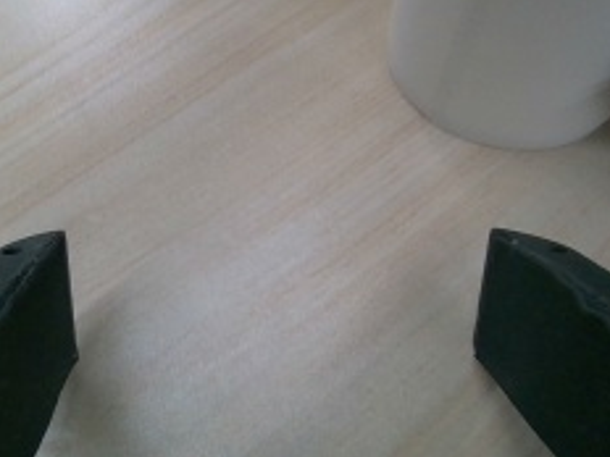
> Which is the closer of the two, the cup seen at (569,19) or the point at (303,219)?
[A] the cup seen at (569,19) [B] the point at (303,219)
[A]
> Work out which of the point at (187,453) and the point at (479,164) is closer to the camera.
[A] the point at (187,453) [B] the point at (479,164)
[A]
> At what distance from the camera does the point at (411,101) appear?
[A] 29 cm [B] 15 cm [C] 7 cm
[B]
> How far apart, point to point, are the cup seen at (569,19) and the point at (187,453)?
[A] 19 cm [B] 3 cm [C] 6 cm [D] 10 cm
[D]
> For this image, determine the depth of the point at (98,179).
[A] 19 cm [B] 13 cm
[B]
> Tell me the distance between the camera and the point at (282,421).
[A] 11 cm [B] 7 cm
[A]
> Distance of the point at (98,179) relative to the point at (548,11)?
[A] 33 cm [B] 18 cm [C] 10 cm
[C]
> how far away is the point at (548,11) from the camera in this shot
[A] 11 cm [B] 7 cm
[A]
